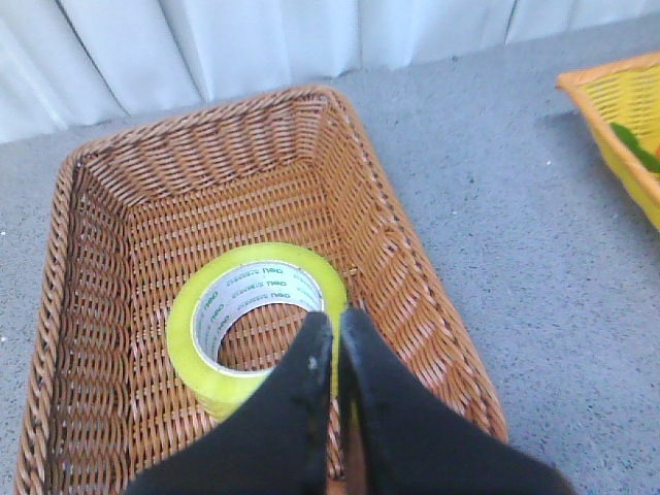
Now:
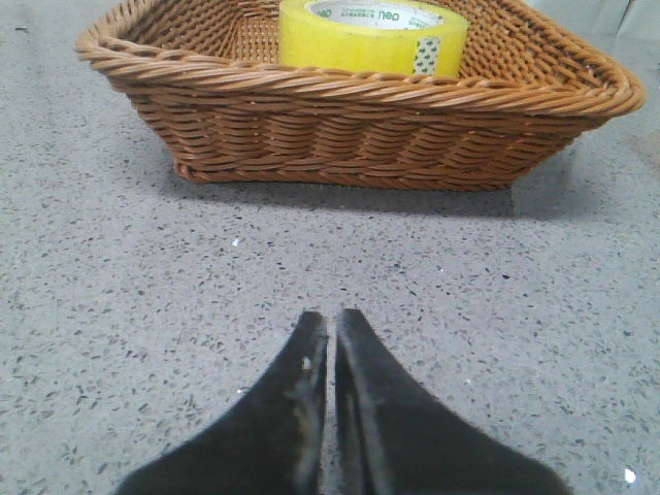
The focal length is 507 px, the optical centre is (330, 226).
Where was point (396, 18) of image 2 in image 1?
[280, 271]
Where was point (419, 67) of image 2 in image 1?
hidden
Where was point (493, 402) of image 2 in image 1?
out of view
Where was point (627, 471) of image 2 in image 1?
out of view
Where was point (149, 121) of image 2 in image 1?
out of view
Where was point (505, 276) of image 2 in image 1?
out of view
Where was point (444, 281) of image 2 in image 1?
out of view
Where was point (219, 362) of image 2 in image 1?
out of view
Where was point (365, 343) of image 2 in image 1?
on the gripper
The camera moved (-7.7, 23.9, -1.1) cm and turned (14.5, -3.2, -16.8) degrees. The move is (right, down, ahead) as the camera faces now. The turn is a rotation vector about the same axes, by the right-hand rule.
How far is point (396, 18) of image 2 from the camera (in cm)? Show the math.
In image 1: (280, 271)
Lens distortion: small
Without the rotation = (280, 271) rotated by (-14.5, 3.2, 16.8) degrees = (276, 390)
Shift in y = 390 − 18 = 372 px
Pixels from centre = 390 − 226 = 164 px
Depth = (focal length × move down − pixels from centre × move ahead) / shift = (507 × 23.9 − 164 × (-1.1)) / 372 = (12117.3 − (-180.4)) / 372 = 12297.7 / 372 = 33.1 cm
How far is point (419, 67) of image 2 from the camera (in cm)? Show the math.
In image 1: hidden, so can't triangulate
Estimated depth ≈ 26.6 cm
